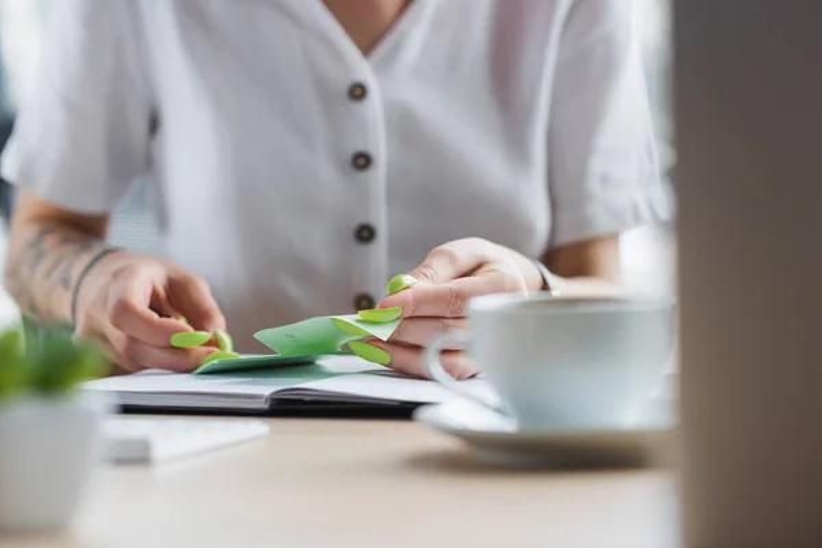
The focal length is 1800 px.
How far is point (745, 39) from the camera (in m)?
0.72
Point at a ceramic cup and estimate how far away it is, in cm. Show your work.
Location: (563, 356)
Endpoints: (426, 356), (670, 356)
Apparent size = 670 - 426 = 244 px
Physical size ≈ 12.4 cm
Depth = focal length * physical size / apparent size = 1800 * 12.4 / 244 = 91.5 cm
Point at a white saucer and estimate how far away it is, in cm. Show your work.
Location: (545, 443)
Endpoints: (414, 418), (663, 451)
Apparent size = sqrt((663 - 414)^2 + (451 - 418)^2) = 251 px
Physical size ≈ 12.6 cm
Depth = focal length * physical size / apparent size = 1800 * 12.6 / 251 = 90.4 cm
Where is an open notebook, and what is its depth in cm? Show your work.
Location: (277, 388)
Endpoints: (84, 388), (487, 384)
Apparent size = sqrt((487 - 84)^2 + (388 - 384)^2) = 403 px
Physical size ≈ 24.9 cm
Depth = focal length * physical size / apparent size = 1800 * 24.9 / 403 = 111.2 cm
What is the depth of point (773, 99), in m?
0.71
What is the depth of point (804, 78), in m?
0.71
